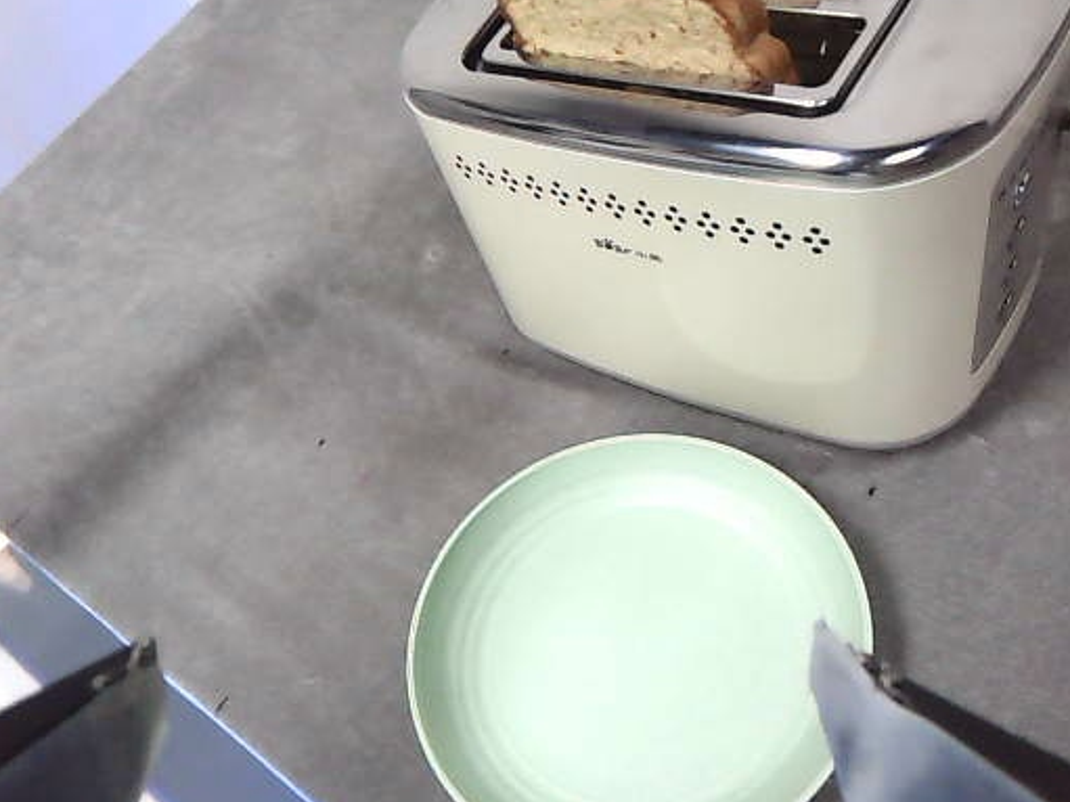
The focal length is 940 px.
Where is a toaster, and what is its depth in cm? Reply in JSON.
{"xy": [809, 256], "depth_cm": 33.2}
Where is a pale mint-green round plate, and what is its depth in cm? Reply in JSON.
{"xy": [614, 710], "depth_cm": 41.0}
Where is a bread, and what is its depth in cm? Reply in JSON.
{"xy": [679, 34], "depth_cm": 32.5}
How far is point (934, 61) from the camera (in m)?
0.300
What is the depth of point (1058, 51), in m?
0.300
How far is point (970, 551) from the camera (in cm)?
40.0
